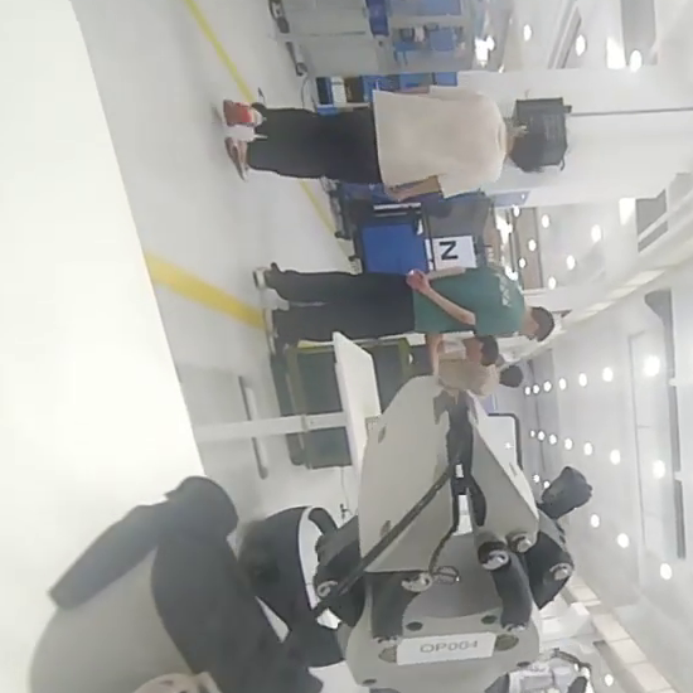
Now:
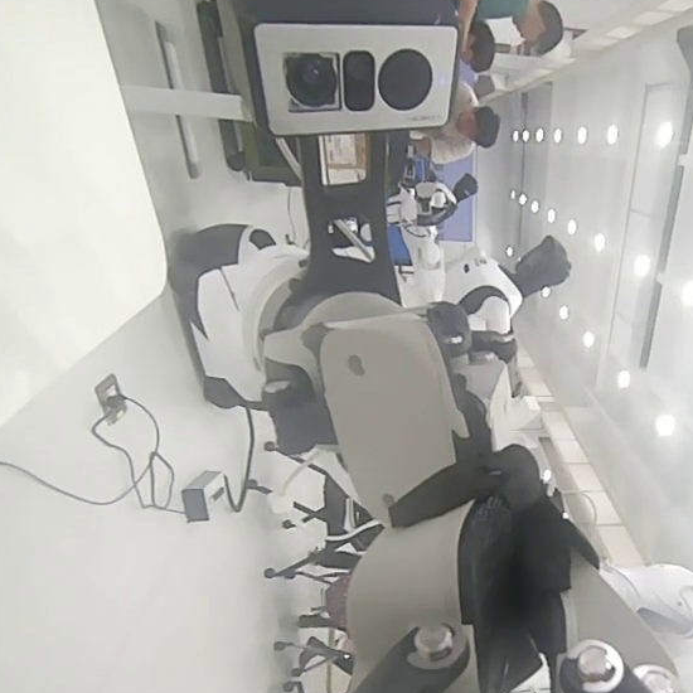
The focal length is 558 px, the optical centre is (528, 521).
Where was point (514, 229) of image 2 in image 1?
[538, 460]
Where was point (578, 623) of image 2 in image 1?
moved
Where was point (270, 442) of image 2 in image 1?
out of view
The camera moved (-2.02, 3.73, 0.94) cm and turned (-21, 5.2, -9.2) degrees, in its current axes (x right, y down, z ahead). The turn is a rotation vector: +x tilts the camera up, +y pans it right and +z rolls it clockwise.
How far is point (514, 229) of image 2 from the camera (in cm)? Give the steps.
In image 1: (538, 460)
Lens distortion: small
Without the rotation = (538, 460) rotated by (21, -5.2, 9.2) degrees = (514, 233)
Parallax in y = 233 - 229 = 4 px, too small to triangulate
Estimated depth ≈ 701.7 cm
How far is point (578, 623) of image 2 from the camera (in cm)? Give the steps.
In image 1: it moved, so can't triangulate
Estimated depth ≈ 10.9 cm
